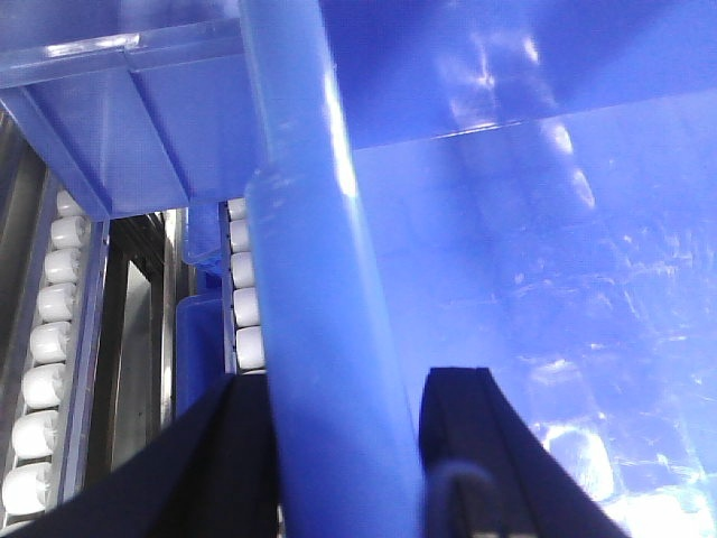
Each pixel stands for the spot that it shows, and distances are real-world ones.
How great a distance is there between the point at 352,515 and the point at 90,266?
45.7 centimetres

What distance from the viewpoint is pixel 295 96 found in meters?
0.117

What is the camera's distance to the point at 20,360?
0.432 m

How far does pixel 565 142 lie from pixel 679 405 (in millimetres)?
146

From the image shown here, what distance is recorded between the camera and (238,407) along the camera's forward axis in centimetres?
10.0

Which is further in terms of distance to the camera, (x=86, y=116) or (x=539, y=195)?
(x=86, y=116)

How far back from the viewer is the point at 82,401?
0.416 meters

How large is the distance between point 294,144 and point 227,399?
0.166 ft

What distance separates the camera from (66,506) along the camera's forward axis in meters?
0.071

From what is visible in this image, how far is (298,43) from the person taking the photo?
123 mm

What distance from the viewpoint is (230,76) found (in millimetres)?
379

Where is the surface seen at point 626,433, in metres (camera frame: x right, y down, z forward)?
(0.131, 0.087, 0.259)

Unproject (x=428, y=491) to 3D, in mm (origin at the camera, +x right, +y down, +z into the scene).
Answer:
(12, 37, 83)

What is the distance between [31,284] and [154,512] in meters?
0.484

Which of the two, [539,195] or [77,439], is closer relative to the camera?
[539,195]

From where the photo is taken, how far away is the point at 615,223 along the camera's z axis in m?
0.295

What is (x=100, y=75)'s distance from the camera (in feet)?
1.207

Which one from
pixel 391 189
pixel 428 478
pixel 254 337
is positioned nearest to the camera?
pixel 428 478

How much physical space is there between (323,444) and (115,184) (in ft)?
1.363

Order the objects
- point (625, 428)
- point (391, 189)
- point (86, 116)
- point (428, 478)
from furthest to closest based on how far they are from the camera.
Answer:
1. point (86, 116)
2. point (391, 189)
3. point (625, 428)
4. point (428, 478)

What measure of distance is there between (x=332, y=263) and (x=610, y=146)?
0.874ft

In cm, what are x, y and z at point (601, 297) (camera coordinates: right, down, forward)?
(13.0, 2.6, 28.2)

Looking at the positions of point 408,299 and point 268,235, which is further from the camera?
point 408,299
